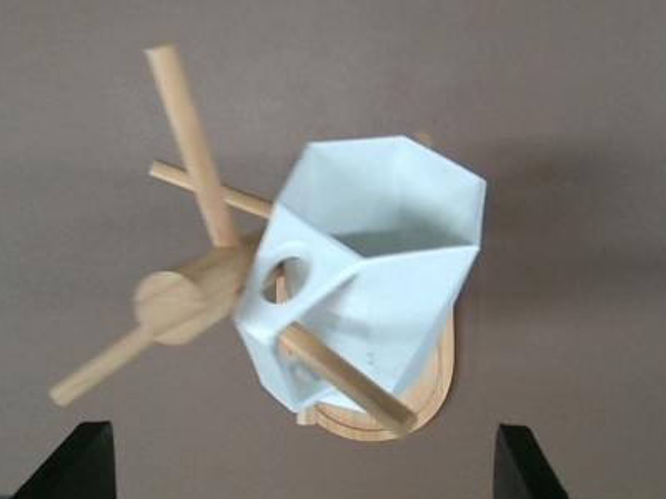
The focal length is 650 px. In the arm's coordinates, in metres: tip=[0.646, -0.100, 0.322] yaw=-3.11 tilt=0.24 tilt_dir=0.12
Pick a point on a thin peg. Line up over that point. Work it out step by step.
Thin peg: at (345, 375)
Where the gripper would land: (348, 394)
Gap right in the picture ≈ -0.002 m
Gap up in the picture ≈ 0.006 m
Picture right, in the arm's axes = (cos(yaw), sin(yaw)) = (cos(-3.11), sin(-3.11)) = (-1.000, -0.032)
Picture up, in the arm's axes = (-sin(yaw), cos(yaw)) = (0.032, -1.000)
Move = gap right · picture right + gap up · picture up = -0.002 · (-1.000, -0.032) + 0.006 · (0.032, -1.000) = (0.002, -0.006) m
Goal = tip + move = (0.646, -0.100) + (0.002, -0.006) = (0.648, -0.106) m
Distance to move = √(0.002² + (-0.006)²) = 0.006 m
Already lined up (within 0.02 m)? 0.006 < 0.02, so yes
